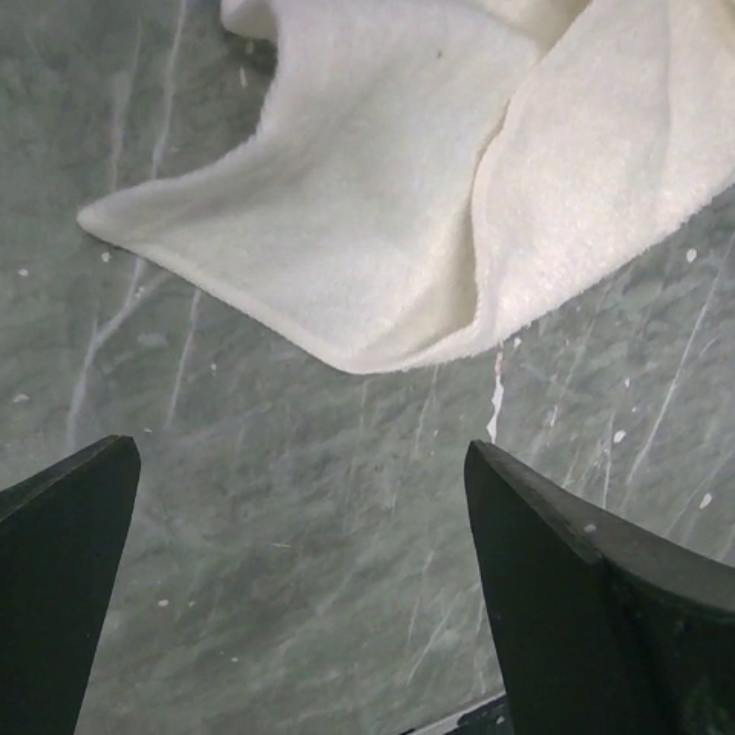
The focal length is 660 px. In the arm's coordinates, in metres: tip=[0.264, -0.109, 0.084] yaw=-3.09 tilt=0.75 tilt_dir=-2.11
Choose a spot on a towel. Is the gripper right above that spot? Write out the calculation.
Towel: pixel (496, 138)
Where the gripper would land: (195, 362)
Offset right in the image ≈ 0.116 m
Offset up in the image ≈ 0.074 m
Image right, in the arm's axes = (cos(yaw), sin(yaw)) = (cos(-3.09), sin(-3.09)) = (-0.999, -0.052)
Image up, in the arm's axes = (-sin(yaw), cos(yaw)) = (0.052, -0.999)
Move = offset right * image right + offset up * image up = 0.116 * (-0.999, -0.052) + 0.074 * (0.052, -0.999) = (-0.112, -0.080) m
Goal = tip + move = (0.264, -0.109) + (-0.112, -0.080) = (0.152, -0.189) m
Distance to move = sqrt((-0.112)^2 + (-0.080)^2) = 0.138 m
Lined up (within 0.02 m)? 0.138 >= 0.02, so no
